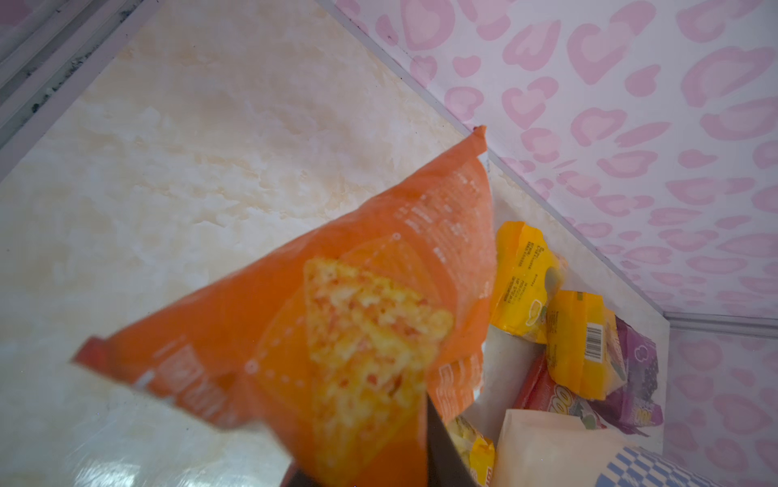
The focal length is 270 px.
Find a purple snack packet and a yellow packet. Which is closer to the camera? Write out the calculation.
Purple snack packet: at (628, 408), depth: about 42.8 cm
Yellow packet: at (531, 271), depth: about 34.3 cm
Comparison: 34.3 < 42.8
Closer to the camera: yellow packet
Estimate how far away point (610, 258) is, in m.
0.611
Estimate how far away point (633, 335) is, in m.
0.459
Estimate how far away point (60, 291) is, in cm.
21.5
